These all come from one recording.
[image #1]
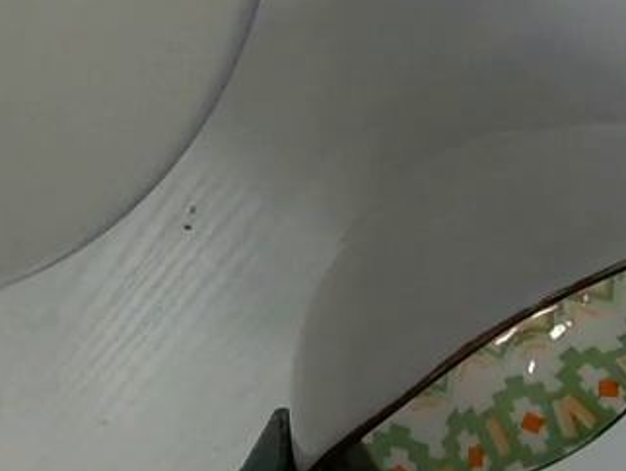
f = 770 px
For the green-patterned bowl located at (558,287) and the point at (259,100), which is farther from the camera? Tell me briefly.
The point at (259,100) sits farther back.
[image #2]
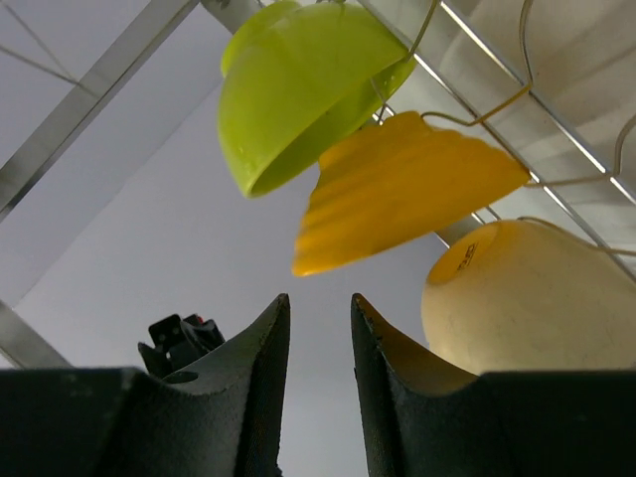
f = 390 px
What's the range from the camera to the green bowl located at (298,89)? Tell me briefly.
The camera is 15.8 cm from the green bowl located at (298,89).
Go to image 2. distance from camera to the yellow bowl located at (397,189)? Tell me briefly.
About 16.8 cm from the camera.
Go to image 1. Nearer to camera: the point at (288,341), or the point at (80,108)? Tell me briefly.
That would be the point at (80,108).
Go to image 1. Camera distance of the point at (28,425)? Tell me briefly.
I'd estimate 20.4 cm.
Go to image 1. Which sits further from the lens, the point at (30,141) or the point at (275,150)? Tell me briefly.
Farther: the point at (275,150)
